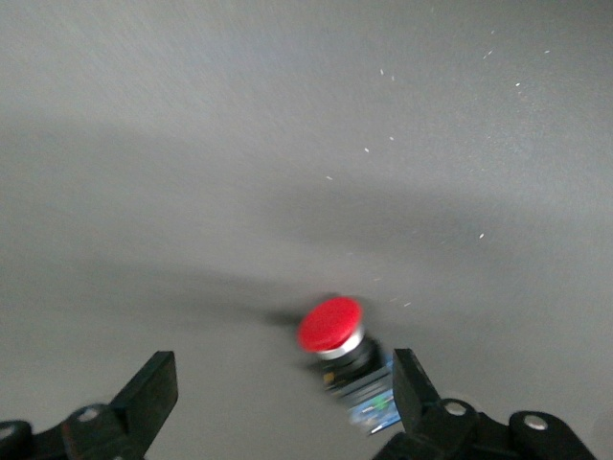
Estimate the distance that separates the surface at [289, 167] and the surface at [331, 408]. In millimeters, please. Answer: 165 millimeters
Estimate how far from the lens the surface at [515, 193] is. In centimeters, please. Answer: 21.1 centimeters
